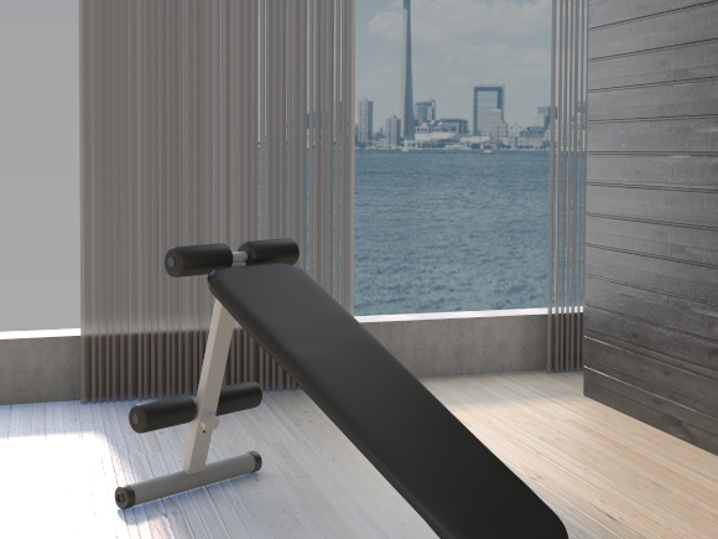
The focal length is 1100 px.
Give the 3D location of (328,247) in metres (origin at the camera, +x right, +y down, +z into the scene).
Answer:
(-0.13, -0.10, 4.67)

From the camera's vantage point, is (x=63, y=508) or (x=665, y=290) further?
(x=665, y=290)

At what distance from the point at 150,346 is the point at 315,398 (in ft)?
6.53

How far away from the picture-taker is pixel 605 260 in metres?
4.33

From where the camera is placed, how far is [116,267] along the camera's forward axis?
4464 millimetres

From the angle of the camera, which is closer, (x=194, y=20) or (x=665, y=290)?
(x=665, y=290)

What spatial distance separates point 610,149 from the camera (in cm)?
426

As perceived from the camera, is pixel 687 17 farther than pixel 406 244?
No

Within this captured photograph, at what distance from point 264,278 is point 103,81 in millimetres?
1711

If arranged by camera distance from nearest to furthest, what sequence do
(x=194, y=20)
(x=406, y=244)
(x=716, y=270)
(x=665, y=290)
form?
(x=716, y=270)
(x=665, y=290)
(x=194, y=20)
(x=406, y=244)

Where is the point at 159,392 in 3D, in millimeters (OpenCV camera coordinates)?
(-804, 492, 4548)

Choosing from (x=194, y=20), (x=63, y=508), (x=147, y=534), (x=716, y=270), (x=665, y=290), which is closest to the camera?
(x=147, y=534)

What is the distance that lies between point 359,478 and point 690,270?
1349 mm

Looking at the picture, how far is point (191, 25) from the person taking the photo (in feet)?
14.6

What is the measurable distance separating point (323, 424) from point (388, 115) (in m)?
30.7

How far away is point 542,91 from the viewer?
3302 cm

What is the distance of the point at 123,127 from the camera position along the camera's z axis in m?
4.40

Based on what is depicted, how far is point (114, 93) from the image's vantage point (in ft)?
14.4

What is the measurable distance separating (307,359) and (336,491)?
69 cm

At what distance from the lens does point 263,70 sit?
14.8 feet

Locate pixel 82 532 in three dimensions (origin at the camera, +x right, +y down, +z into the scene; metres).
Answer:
(-0.73, 0.69, 3.00)

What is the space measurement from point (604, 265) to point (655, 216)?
44 centimetres

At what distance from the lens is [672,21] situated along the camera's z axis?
3.80 meters
